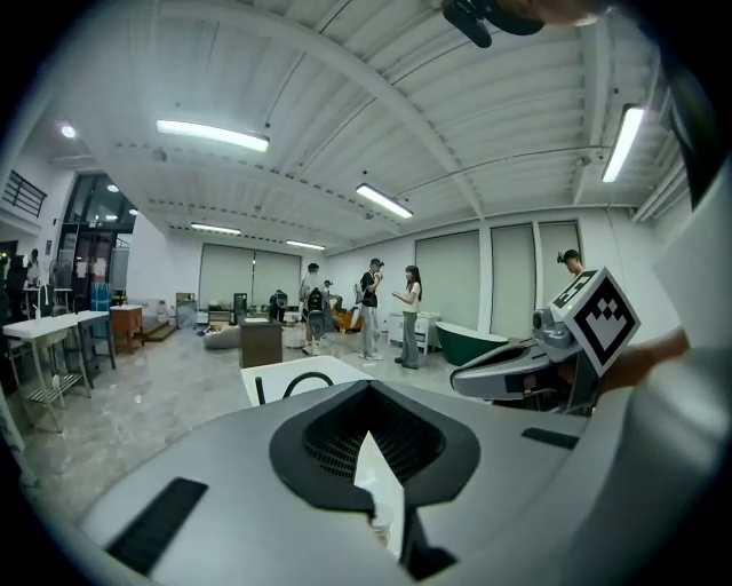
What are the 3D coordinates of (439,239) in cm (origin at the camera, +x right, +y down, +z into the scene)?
(170.2, -119.3, 363.9)

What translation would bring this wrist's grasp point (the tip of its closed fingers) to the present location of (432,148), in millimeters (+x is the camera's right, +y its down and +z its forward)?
(717, -1589, 1335)

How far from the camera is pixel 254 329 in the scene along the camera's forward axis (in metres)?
1.698

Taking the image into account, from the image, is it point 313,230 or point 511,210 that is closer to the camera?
point 511,210

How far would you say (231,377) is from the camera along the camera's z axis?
1.763m

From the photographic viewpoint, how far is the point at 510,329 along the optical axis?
99.88 inches

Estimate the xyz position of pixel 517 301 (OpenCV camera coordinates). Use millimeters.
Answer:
(2718, 167, 2473)

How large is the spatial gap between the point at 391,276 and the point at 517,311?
291.9 centimetres

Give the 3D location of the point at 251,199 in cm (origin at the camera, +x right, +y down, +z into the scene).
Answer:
(-220.7, -180.1, 275.4)

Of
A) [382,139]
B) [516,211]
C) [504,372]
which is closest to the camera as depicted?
[504,372]

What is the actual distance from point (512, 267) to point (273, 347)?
3.974 metres

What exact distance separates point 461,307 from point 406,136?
3.102 m

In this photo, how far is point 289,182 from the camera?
2292 mm

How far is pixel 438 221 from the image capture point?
10.985ft

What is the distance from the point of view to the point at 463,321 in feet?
10.577

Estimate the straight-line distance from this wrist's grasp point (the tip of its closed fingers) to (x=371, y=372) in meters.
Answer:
2.640

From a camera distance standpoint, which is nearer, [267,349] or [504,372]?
[504,372]

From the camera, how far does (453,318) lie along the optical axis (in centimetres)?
337.7

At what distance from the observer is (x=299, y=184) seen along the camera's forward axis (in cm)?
239.5

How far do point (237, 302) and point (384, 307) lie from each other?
13.845ft

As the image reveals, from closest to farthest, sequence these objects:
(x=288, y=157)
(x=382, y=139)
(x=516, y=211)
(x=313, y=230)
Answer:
(x=382, y=139) < (x=288, y=157) < (x=516, y=211) < (x=313, y=230)

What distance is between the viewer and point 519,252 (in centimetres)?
244.8

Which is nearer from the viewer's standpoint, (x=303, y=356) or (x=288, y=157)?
(x=288, y=157)

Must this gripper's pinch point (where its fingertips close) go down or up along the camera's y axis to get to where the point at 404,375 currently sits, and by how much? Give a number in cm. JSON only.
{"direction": "down", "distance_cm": 119.9}

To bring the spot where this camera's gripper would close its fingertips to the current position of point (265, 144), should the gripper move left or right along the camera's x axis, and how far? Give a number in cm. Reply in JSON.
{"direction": "left", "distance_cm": 98.4}

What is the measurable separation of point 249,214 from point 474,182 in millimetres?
4523

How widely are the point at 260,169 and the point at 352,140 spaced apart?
56.04 inches
